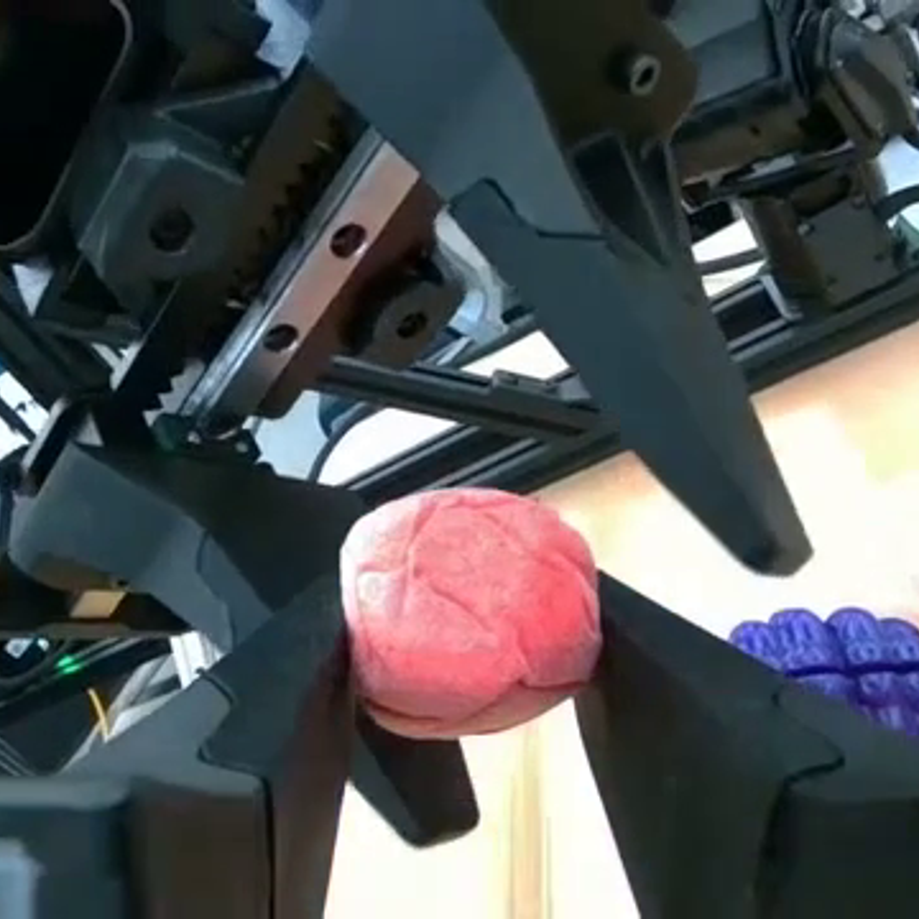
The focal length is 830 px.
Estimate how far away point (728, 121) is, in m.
0.317
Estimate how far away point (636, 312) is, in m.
0.086
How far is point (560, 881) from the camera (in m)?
0.266
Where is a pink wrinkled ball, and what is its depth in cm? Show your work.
Location: (470, 613)
Endpoints: (459, 490), (487, 733)
Apparent span = √((487 - 459)² + (733 - 490)²) = 245 px
Real span ≈ 2.7 cm
Distance from the camera = focal length × real span / apparent span = 830 × 2.7 / 245 = 9.1 cm
